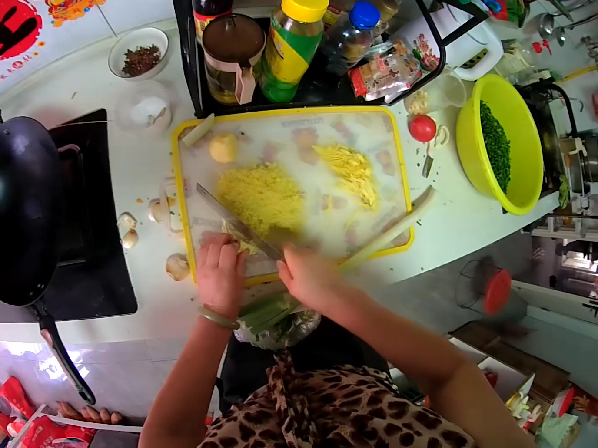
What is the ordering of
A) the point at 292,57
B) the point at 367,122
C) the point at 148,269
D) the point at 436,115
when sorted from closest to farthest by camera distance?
the point at 292,57 → the point at 148,269 → the point at 367,122 → the point at 436,115

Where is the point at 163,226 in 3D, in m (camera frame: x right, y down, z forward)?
(-0.228, 0.004, 0.410)

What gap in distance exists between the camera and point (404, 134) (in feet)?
1.759

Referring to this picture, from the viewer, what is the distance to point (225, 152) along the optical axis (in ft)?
1.318

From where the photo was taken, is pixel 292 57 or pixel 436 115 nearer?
pixel 292 57

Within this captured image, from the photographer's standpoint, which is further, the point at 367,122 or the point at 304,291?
the point at 367,122

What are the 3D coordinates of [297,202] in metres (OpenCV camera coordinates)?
(-0.003, -0.036, 0.455)

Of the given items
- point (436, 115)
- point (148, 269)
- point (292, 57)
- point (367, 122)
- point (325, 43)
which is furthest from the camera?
point (436, 115)

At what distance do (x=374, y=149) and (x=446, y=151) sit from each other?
220 mm

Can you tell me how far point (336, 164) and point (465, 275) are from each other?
65.95 inches

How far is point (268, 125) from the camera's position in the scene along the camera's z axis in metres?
0.448

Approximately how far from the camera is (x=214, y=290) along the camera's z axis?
14.84 inches

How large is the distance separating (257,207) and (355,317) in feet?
0.744

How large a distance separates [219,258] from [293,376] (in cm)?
19.5

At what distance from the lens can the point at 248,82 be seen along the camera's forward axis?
319 mm

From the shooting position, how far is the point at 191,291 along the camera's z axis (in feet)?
1.429

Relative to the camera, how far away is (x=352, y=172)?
1.518 ft

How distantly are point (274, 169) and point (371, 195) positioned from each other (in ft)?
0.587

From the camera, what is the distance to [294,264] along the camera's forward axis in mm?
363

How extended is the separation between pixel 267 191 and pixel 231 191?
0.058 metres

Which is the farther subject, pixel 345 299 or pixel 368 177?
pixel 368 177

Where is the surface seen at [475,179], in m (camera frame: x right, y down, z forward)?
(0.440, -0.108, 0.551)

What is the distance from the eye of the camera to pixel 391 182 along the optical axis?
510 mm
